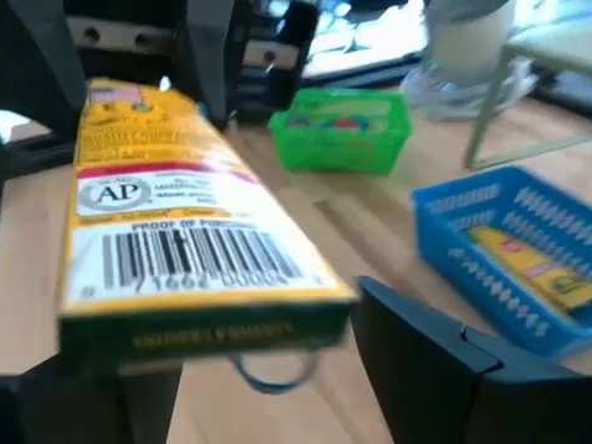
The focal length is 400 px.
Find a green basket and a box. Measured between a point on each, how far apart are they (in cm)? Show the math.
Green basket: at (313, 148), depth ≈ 45.4 cm
Box: at (199, 278), depth ≈ 4.9 cm
Offset in the image plane ≈ 12.7 cm
Depth offset = 45.4 - 4.9 = 40.5 cm
Total distance = √(offset in the image plane² + depth offset²) = √(12.7² + 40.5²) = 42.4 cm
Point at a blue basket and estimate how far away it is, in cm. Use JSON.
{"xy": [503, 199], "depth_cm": 35.4}
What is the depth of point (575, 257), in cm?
30.6
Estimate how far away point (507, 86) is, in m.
0.521
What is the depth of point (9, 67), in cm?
13.7
